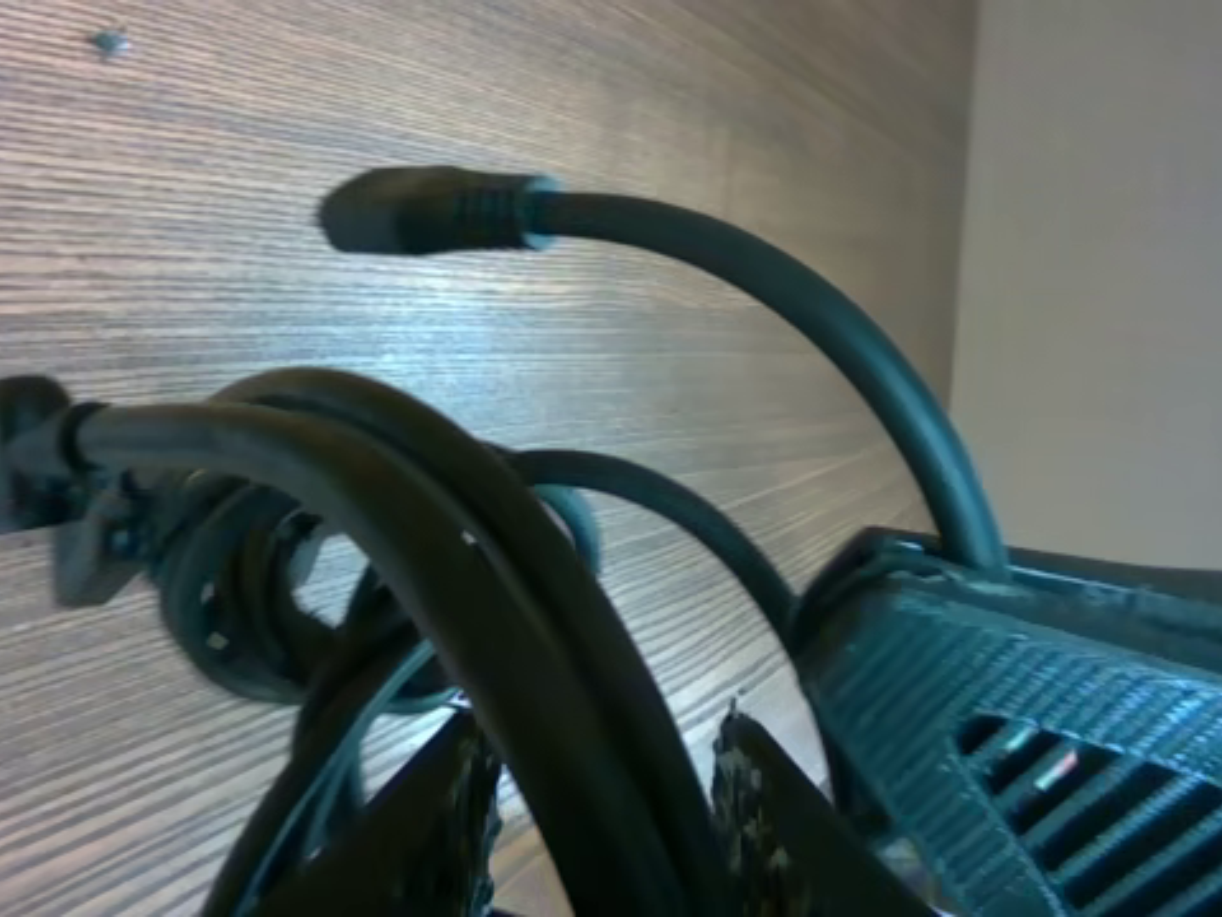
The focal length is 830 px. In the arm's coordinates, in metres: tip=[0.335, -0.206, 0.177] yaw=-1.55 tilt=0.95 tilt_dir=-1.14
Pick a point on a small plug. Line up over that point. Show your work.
Small plug: at (431, 207)
Spot straight below the gripper: (32, 526)
Error right in the picture ~ 0.007 m
Error up in the picture ~ 0.066 m
Picture right, in the arm's axes = (cos(yaw), sin(yaw)) = (cos(-1.55), sin(-1.55)) = (0.021, -1.000)
Picture up, in the arm's axes = (-sin(yaw), cos(yaw)) = (1.000, 0.021)
Move = error right * picture right + error up * picture up = 0.007 * (0.021, -1.000) + 0.066 * (1.000, 0.021) = (0.066, -0.006) m
Target = tip + move = (0.335, -0.206) + (0.066, -0.006) = (0.401, -0.212) m
Length of the move = sqrt(0.066**2 + (-0.006)**2) = 0.066 m
Already lined up (within 0.02 m)? 0.066 >= 0.02, so no
